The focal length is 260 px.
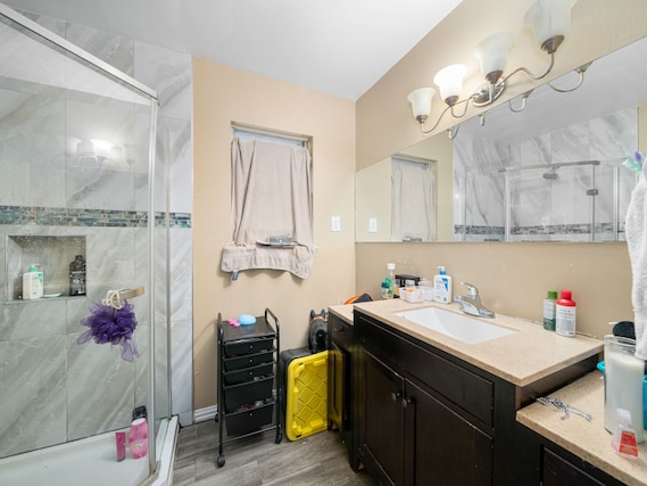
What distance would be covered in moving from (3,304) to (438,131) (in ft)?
8.06

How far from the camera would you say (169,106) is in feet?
5.52

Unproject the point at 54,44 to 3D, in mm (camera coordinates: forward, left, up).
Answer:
(1189, 1214, 893)

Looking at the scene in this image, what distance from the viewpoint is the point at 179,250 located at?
5.56 ft

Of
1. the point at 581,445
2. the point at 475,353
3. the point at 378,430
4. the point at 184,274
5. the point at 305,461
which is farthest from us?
the point at 184,274

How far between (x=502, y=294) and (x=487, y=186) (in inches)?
20.3

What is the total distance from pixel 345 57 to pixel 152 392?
230 cm

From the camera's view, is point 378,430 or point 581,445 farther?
point 378,430

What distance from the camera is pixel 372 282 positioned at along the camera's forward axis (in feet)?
6.67

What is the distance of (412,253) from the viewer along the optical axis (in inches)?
66.0

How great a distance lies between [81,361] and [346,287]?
1.74m

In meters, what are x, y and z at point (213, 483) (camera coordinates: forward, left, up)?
(1.29, 0.55, -1.20)

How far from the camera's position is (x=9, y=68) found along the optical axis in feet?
4.31

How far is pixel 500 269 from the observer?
46.2 inches

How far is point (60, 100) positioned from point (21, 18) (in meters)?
0.43

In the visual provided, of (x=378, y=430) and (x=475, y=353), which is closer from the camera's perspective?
(x=475, y=353)

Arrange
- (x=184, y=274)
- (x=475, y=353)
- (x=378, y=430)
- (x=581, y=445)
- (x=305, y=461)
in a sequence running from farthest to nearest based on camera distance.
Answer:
(x=184, y=274) > (x=305, y=461) > (x=378, y=430) > (x=475, y=353) > (x=581, y=445)

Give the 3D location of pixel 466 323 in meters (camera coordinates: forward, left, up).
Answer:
(1.19, -0.68, -0.38)

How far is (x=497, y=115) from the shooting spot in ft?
3.80

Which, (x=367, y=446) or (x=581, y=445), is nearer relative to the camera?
(x=581, y=445)

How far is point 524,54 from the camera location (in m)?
1.06

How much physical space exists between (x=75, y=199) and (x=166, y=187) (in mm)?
437

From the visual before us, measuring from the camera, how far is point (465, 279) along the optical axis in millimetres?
1339
